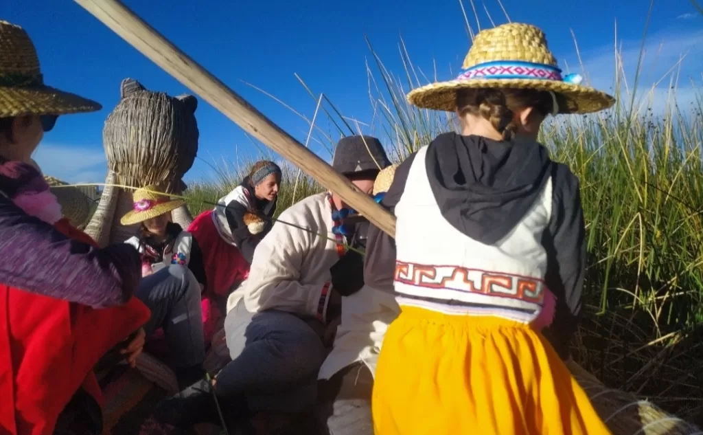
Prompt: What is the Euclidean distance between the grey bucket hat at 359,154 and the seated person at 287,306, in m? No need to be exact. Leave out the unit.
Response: 0.7

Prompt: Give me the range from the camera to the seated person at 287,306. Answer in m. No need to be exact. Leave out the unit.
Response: 2.8

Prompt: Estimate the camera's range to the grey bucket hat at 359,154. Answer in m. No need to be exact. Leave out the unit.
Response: 2.9

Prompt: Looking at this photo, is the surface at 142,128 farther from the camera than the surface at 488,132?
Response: Yep.

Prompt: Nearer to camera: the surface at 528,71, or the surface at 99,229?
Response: surface at 528,71

